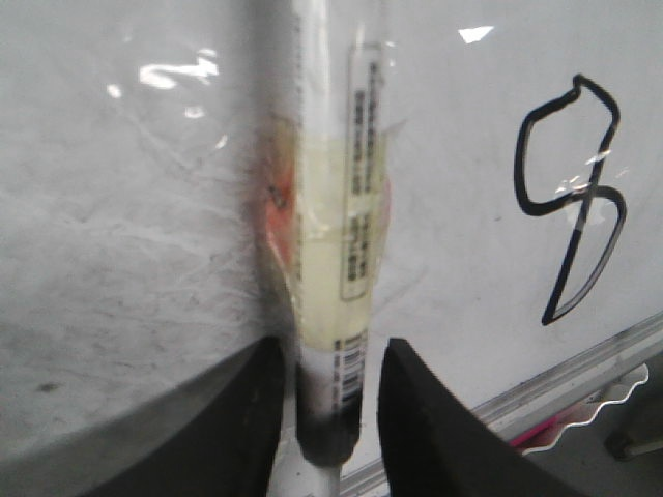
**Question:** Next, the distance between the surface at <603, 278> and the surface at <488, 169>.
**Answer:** I get 3.3 in.

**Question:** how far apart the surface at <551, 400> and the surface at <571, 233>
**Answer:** I get 2.7 in.

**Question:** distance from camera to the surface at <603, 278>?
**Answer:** About 7.6 in.

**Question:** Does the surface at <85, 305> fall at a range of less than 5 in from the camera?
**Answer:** yes

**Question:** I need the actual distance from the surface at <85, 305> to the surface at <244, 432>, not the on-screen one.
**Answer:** ~1.8 in

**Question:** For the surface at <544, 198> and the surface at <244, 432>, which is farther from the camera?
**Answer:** It would be the surface at <544, 198>.

